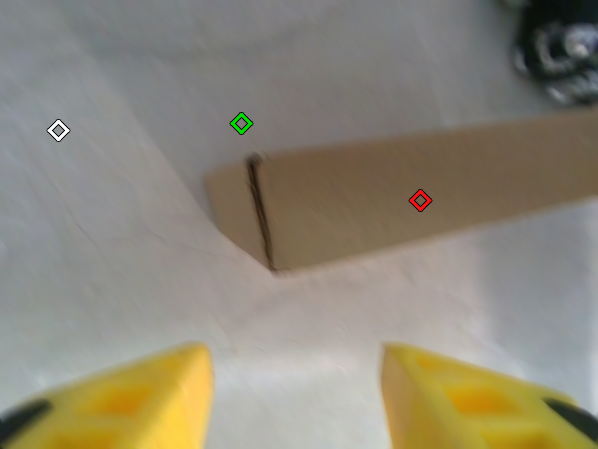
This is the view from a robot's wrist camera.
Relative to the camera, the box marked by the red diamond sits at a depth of 5.3 inches.
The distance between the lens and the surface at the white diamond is 8.7 inches.
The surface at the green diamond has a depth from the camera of 10.1 inches.
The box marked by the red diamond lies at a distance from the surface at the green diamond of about 6.3 inches.
